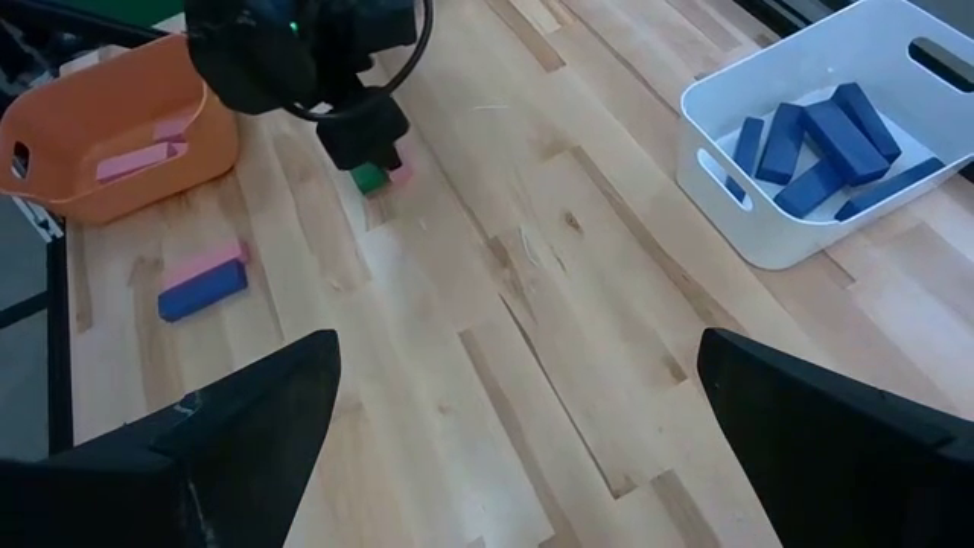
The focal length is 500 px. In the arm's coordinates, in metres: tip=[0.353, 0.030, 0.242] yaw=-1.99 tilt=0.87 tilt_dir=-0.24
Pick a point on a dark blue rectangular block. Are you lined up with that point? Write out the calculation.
Dark blue rectangular block: at (857, 160)
Where the gripper would land if it went straight down: (576, 474)
Offset right in the picture ≈ 0.225 m
Offset up in the picture ≈ 0.208 m
Picture right, in the arm's axes = (cos(yaw), sin(yaw)) = (cos(-1.99), sin(-1.99)) = (-0.407, -0.913)
Picture up, in the arm's axes = (-sin(yaw), cos(yaw)) = (0.913, -0.407)
Move = offset right × picture right + offset up × picture up = 0.225 × (-0.407, -0.913) + 0.208 × (0.913, -0.407) = (0.098, -0.290) m
Goal = tip + move = (0.353, 0.030) + (0.098, -0.290) = (0.451, -0.260) m
Length of the move = √(0.098² + (-0.290)²) = 0.306 m
Lined up (within 0.02 m)? 0.306 ≥ 0.02, so no
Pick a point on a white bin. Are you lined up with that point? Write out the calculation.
White bin: at (849, 47)
Where the gripper would land if it went straight down: (576, 474)
Offset right in the picture ≈ 0.244 m
Offset up in the picture ≈ 0.307 m
Picture right, in the arm's axes = (cos(yaw), sin(yaw)) = (cos(-1.99), sin(-1.99)) = (-0.407, -0.913)
Picture up, in the arm's axes = (-sin(yaw), cos(yaw)) = (0.913, -0.407)
Move = offset right × picture right + offset up × picture up = 0.244 × (-0.407, -0.913) + 0.307 × (0.913, -0.407) = (0.181, -0.348) m
Goal = tip + move = (0.353, 0.030) + (0.181, -0.348) = (0.534, -0.318) m
Length of the move = √(0.181² + (-0.348)²) = 0.392 m
Lined up (within 0.02 m)? 0.392 ≥ 0.02, so no
